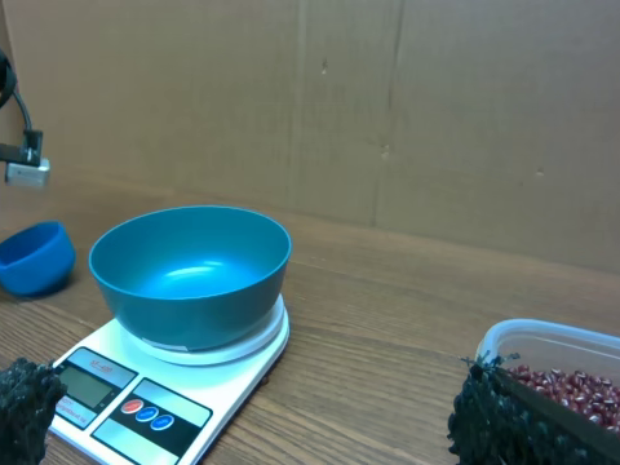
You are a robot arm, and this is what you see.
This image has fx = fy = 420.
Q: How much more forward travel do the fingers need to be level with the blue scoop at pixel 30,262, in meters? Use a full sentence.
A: For the fingertips to be even with the blue scoop at pixel 30,262, the arm must advance 0.308 m.
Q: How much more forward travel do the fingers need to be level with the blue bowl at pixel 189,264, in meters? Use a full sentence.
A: For the fingertips to be even with the blue bowl at pixel 189,264, the arm must advance 0.307 m.
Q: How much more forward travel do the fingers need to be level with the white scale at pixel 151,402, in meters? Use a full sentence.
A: For the fingertips to be even with the white scale at pixel 151,402, the arm must advance 0.154 m.
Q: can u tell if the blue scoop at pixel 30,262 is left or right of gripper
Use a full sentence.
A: To reach the blue scoop at pixel 30,262, the hand has to go left.
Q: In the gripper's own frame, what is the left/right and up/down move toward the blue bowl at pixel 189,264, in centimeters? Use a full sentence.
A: Aligning the claw with the blue bowl at pixel 189,264 in the end effector's frame takes 7.6 cm to the left and 14.0 cm down.
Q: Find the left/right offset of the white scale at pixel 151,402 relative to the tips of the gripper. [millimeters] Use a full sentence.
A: The horizontal offset in the image from the tool tip to the white scale at pixel 151,402 is 81 mm to the left.
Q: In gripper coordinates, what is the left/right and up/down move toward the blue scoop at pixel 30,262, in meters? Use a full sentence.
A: The in-plane displacement from the gripper axis to the blue scoop at pixel 30,262 amounts to 0.242 m to the left and 0.140 m down.
